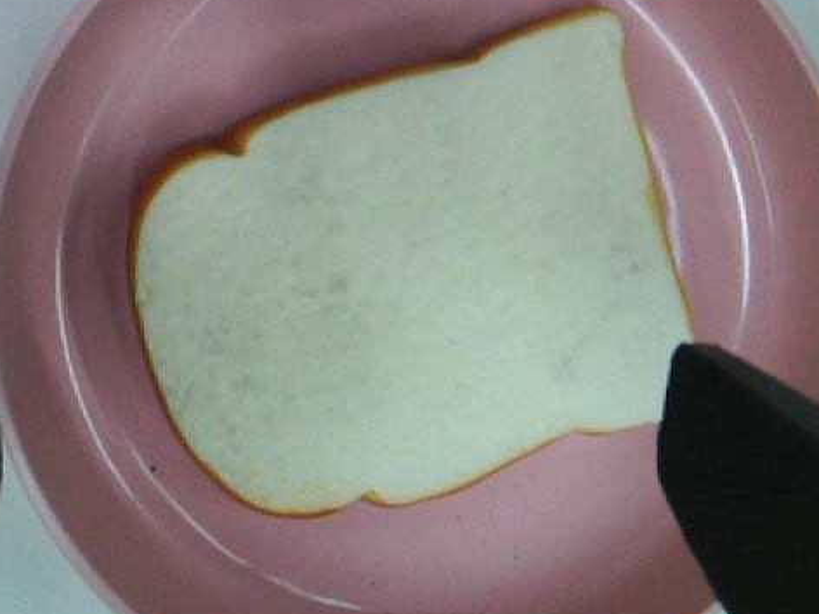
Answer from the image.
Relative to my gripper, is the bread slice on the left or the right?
Right
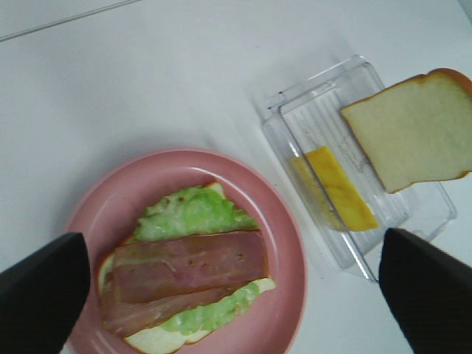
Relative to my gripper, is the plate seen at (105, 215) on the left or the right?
Left
